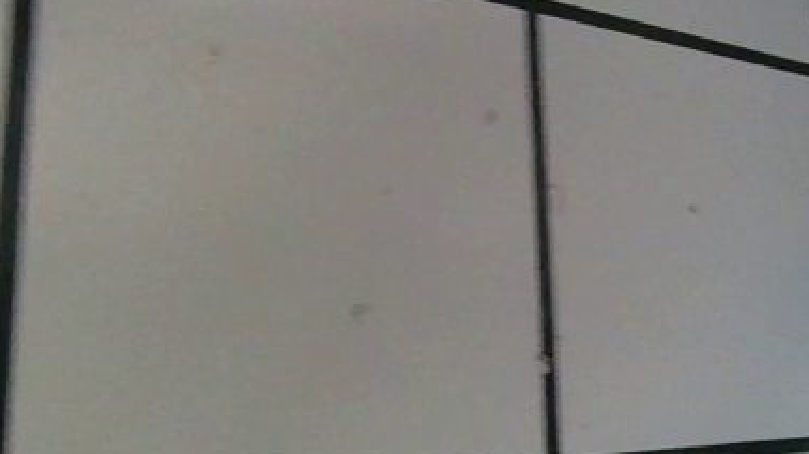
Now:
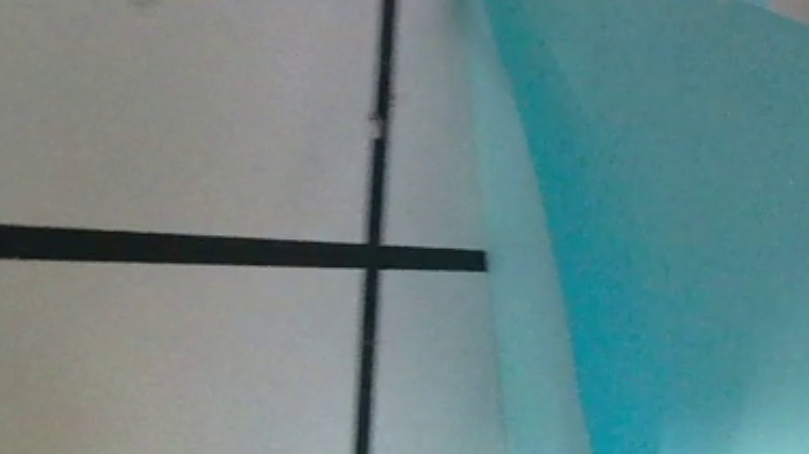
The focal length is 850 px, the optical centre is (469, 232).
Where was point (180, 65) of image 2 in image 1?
[389, 349]
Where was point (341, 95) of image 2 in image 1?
[514, 345]
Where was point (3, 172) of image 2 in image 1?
[279, 445]
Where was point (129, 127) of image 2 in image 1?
[357, 400]
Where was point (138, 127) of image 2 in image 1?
[363, 399]
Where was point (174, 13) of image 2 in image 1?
[382, 314]
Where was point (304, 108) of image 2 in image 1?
[485, 361]
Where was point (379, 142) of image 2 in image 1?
[550, 375]
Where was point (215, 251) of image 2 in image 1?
out of view
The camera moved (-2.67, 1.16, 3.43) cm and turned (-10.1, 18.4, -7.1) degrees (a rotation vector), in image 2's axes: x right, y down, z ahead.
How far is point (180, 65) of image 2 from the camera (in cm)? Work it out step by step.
Match in image 1: (389, 349)
Lens distortion: small
With the camera's turn undone = (389, 349) rotated by (10.1, -18.4, 7.1) degrees = (91, 171)
Parallax in y = 171 - 65 = 106 px
Pixels from centre = 171 - 232 = -61 px
Depth = (focal length × move down - pixels from centre × move ahead) / parallax = (850 × 1.16 - (-61) × 3.43) / 106 = (986 - (-209.23)) / 106 = 1195.23 / 106 = 11.3 cm
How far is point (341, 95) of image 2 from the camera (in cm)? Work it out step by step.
Match in image 1: (514, 345)
Lens distortion: small
With the camera's turn undone = (514, 345) rotated by (10.1, -18.4, 7.1) degrees = (231, 182)
Parallax in x = 231 - 341 = -110 px
Pixels from centre = 231 - 469 = -238 px
Depth = (focal length × move right - pixels from centre × move ahead) / parallax = (850 × (-2.67) - (-238) × 3.43) / (-110) = (-2269.5 - (-816.34)) / (-110) = -1453.16 / (-110) = 13.2 cm
